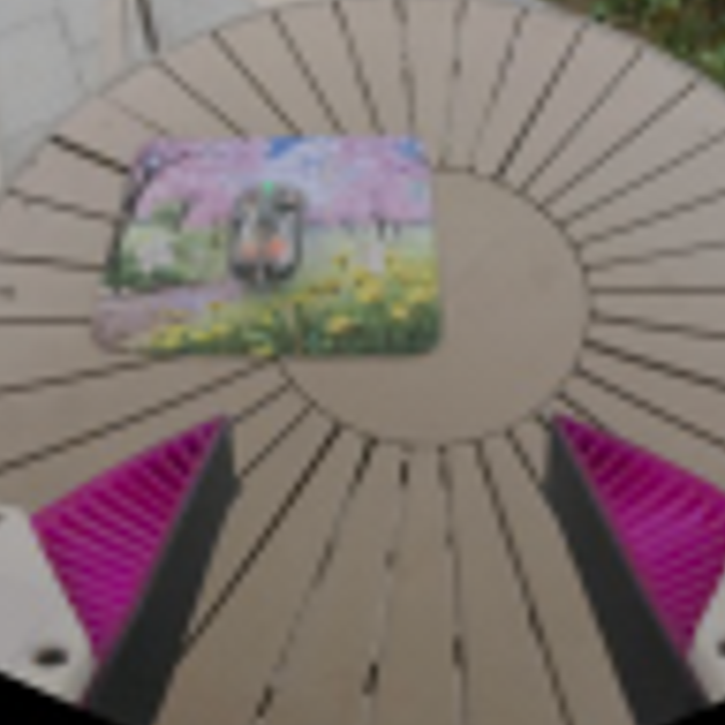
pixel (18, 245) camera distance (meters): 0.531
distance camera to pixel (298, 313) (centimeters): 50.4
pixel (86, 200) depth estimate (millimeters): 554
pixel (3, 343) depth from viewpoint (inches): 19.2
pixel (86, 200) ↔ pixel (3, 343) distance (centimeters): 15.7
